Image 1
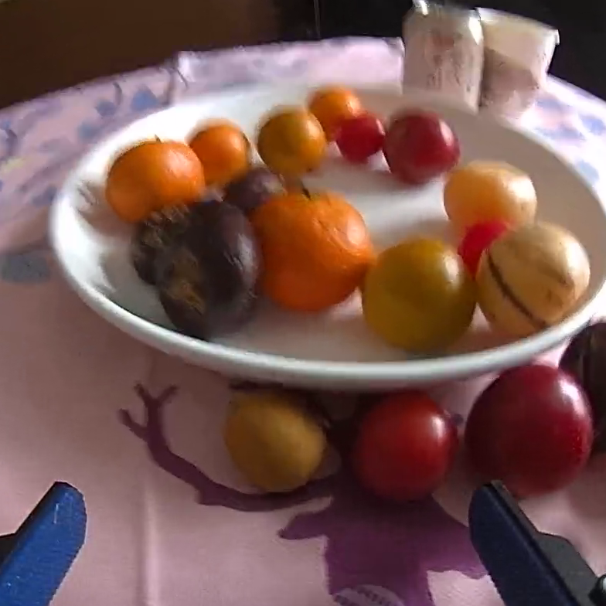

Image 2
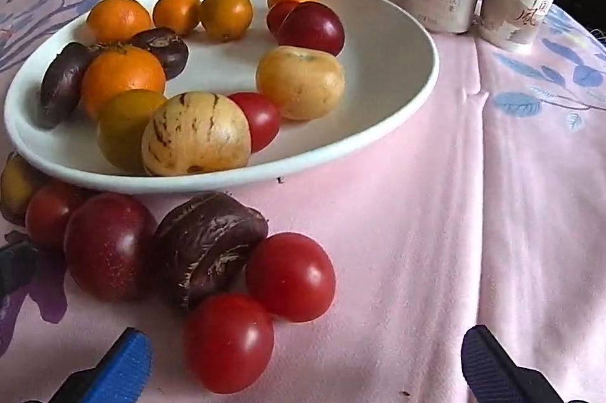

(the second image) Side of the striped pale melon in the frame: left.
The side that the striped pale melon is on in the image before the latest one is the right.
